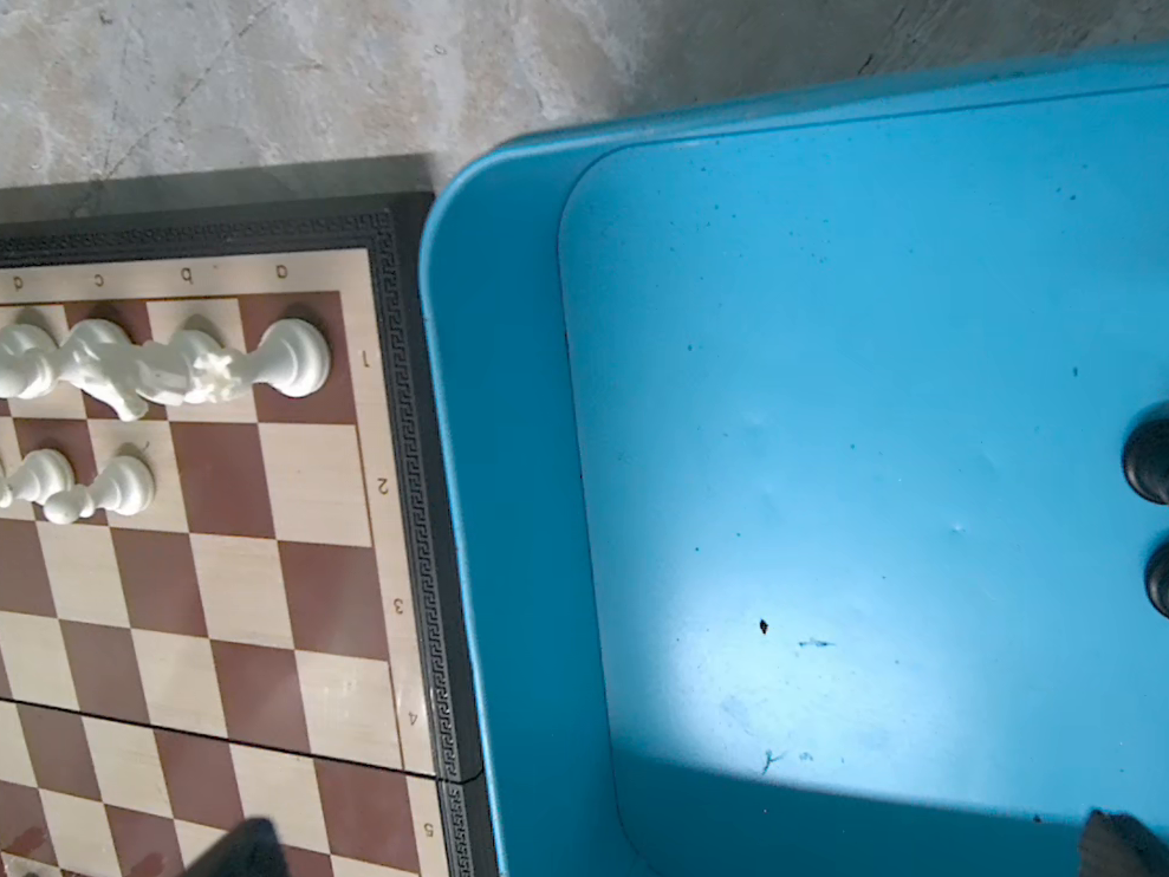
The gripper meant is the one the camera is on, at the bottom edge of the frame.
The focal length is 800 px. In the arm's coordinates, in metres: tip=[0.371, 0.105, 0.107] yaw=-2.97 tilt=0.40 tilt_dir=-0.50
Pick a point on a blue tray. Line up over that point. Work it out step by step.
Blue tray: at (863, 445)
Where the gripper would land: (803, 543)
Gap right in the picture ≈ 0.012 m
Gap up in the picture ≈ 0.023 m
Picture right, in the arm's axes = (cos(yaw), sin(yaw)) = (cos(-2.97), sin(-2.97)) = (-0.985, -0.171)
Picture up, in the arm's axes = (-sin(yaw), cos(yaw)) = (0.171, -0.985)
Move = gap right × picture right + gap up × picture up = 0.012 × (-0.985, -0.171) + 0.023 × (0.171, -0.985) = (-0.008, -0.025) m
Target = tip + move = (0.371, 0.105) + (-0.008, -0.025) = (0.363, 0.080) m
Length of the move = √((-0.008)² + (-0.025)²) = 0.026 m
Lined up to begin with (within 0.02 m)? 0.026 ≥ 0.02, so no
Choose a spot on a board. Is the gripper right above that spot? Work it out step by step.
Board: at (151, 592)
Where the gripper would land: (803, 543)
Gap right in the picture ≈ -0.192 m
Gap up in the picture ≈ -0.032 m
Picture right, in the arm's axes = (cos(yaw), sin(yaw)) = (cos(-2.97), sin(-2.97)) = (-0.985, -0.171)
Picture up, in the arm's axes = (-sin(yaw), cos(yaw)) = (0.171, -0.985)
Move = gap right × picture right + gap up × picture up = -0.192 × (-0.985, -0.171) + (-0.032) × (0.171, -0.985) = (0.184, 0.064) m
Target = tip + move = (0.371, 0.105) + (0.184, 0.064) = (0.555, 0.169) m
Length of the move = √(0.184² + 0.064²) = 0.195 m
Lined up (within 0.02 m)? 0.195 ≥ 0.02, so no
